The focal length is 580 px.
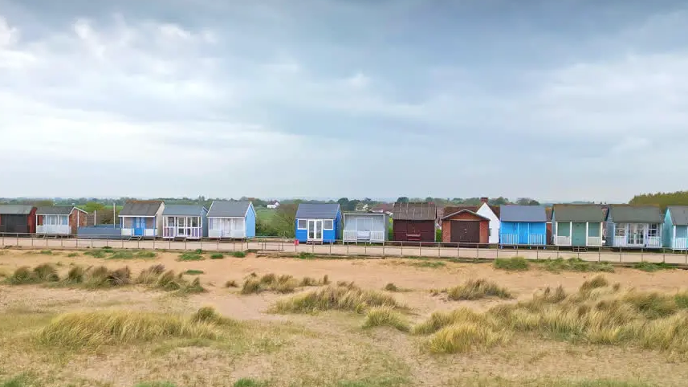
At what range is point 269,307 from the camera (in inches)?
723

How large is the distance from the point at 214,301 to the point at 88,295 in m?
4.54

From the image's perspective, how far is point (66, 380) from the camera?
9.48m

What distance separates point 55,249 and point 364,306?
100ft

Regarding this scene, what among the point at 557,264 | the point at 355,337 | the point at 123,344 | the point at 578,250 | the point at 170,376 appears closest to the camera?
the point at 170,376

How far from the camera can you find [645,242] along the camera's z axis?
148 feet

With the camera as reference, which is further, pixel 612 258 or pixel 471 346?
pixel 612 258

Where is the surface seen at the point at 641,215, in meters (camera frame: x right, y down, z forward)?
(21.74, 1.70, 45.31)

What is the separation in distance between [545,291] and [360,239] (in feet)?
86.2

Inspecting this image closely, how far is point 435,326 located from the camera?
48.3ft

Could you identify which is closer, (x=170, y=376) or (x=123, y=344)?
(x=170, y=376)

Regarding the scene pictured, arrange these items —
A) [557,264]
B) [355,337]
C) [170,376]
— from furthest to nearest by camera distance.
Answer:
[557,264]
[355,337]
[170,376]

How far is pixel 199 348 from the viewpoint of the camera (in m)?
11.9

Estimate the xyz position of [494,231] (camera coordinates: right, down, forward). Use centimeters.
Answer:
(1154, 301, 4635)

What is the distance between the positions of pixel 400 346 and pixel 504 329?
2.74 m

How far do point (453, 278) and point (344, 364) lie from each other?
18404mm

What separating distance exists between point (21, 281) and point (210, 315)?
11.8 m

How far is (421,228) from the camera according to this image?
4699cm

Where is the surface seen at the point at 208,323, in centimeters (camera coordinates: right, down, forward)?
(-336, 321, 1401)

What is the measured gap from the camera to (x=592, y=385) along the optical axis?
10.1 metres

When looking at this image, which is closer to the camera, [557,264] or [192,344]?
[192,344]

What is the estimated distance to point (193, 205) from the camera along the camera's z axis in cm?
5059

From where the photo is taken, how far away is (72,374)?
9842mm
